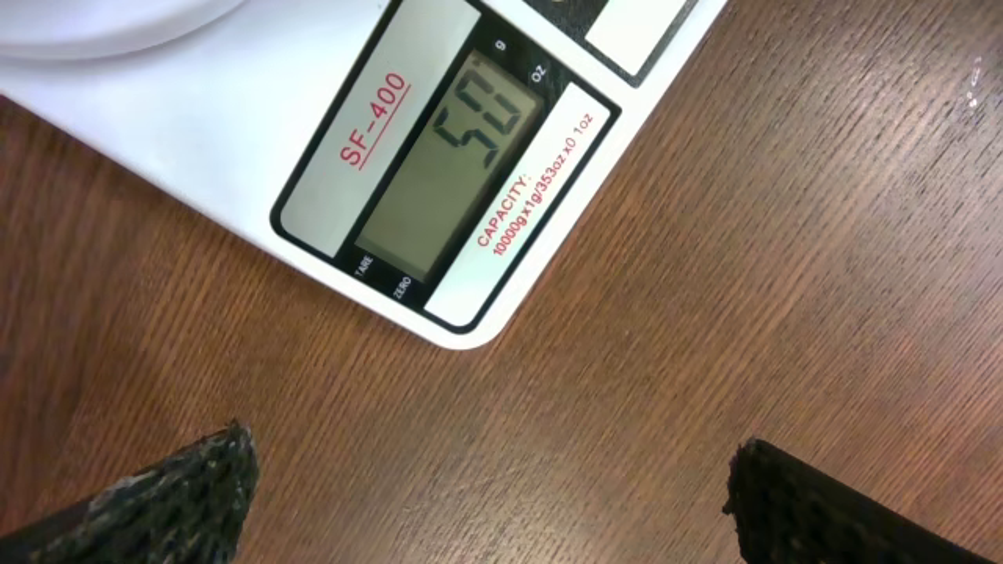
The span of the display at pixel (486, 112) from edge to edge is 1.9 centimeters.
